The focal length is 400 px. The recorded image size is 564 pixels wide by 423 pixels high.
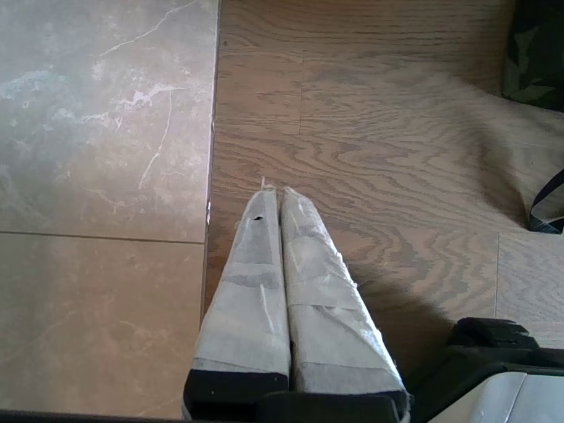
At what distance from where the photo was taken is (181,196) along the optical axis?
0.581 m

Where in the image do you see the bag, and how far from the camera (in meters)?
(561, 54), 0.533 meters

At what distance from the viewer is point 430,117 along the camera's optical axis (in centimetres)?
62.8

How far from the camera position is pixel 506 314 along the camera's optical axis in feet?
2.060

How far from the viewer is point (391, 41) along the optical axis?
0.627 meters

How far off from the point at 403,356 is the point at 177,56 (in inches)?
22.27

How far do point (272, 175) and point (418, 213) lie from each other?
0.226 meters

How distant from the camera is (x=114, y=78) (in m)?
0.580

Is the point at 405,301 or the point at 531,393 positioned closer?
the point at 531,393

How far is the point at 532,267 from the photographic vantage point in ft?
2.082

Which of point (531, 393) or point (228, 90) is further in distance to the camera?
point (228, 90)

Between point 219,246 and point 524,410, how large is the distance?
0.395 meters

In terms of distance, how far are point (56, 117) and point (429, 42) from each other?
57.5 centimetres

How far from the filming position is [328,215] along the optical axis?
0.606m

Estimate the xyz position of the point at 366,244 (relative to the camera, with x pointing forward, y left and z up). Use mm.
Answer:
(610, -124, -51)

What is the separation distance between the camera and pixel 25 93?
56.4 centimetres

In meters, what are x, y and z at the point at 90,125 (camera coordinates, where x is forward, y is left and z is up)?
(0.571, 0.287, 0.129)

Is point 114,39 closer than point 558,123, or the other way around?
point 114,39
